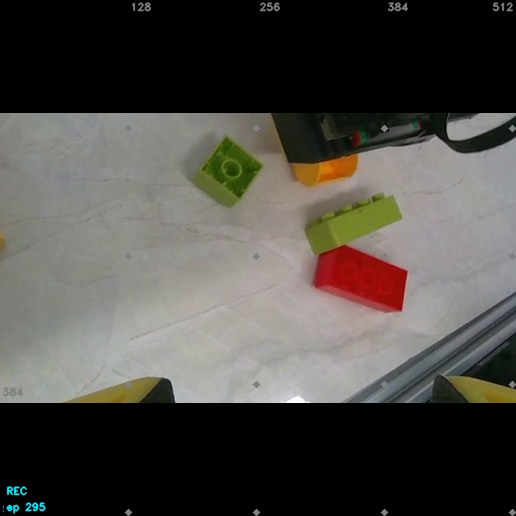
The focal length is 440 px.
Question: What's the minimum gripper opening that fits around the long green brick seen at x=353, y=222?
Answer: The breadth of the long green brick seen at x=353, y=222 is about 2.3cm.

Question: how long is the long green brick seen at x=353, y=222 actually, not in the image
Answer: The estimate for the length of the long green brick seen at x=353, y=222 is 7.0cm.

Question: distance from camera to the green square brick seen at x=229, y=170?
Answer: The estimated depth of the green square brick seen at x=229, y=170 from the camera is 28.1cm.

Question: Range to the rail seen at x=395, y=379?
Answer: Looking through the camera, the rail seen at x=395, y=379 is about 32.5cm away.

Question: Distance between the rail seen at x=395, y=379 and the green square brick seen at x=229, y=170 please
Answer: Going straight from the rail seen at x=395, y=379 to the green square brick seen at x=229, y=170 covers 19.4cm.

